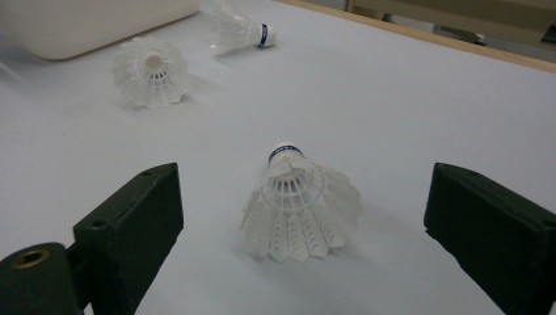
[request] The white shuttlecock @ x=150, y=68: how wide?
[reply] 6.3 cm
[request] How far away does the white shuttlecock @ x=150, y=68 sit from the point where this was shot?
[reply] 25.9 cm
